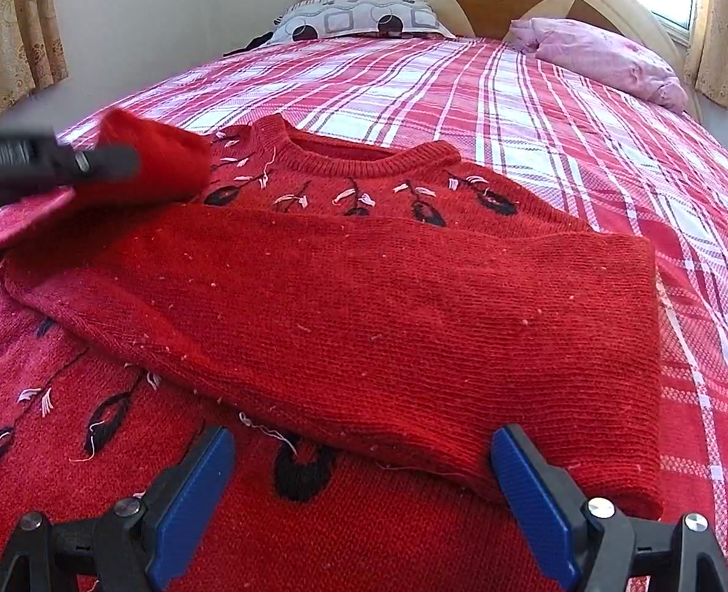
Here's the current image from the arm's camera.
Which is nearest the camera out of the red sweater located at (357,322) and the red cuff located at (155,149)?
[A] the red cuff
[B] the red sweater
[B]
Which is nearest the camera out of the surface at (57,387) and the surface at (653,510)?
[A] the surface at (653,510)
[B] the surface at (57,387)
[A]
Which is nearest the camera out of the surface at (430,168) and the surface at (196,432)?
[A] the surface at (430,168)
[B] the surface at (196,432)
[B]
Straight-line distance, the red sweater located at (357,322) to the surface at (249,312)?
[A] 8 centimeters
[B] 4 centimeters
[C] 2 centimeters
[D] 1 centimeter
[B]
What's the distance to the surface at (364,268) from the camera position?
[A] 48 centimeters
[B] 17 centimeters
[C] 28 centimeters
[B]
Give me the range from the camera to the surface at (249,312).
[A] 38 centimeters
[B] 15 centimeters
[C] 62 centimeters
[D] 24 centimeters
[B]
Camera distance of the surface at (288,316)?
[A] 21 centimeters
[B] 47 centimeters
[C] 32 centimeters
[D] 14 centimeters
[D]
